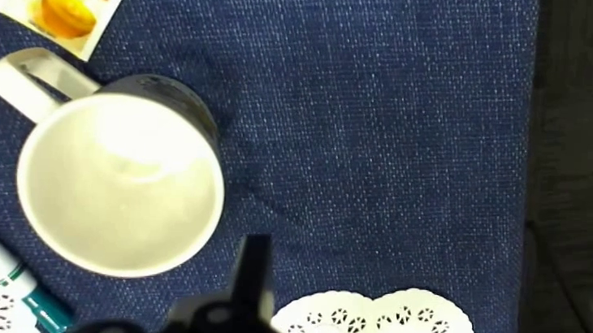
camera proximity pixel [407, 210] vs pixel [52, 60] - pixel [52, 60]
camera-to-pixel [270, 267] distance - 14.1 cm
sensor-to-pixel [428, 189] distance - 40.1 cm
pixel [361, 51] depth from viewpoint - 36.4 cm
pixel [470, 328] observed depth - 44.2 cm
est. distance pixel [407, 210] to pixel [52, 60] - 23.7 cm
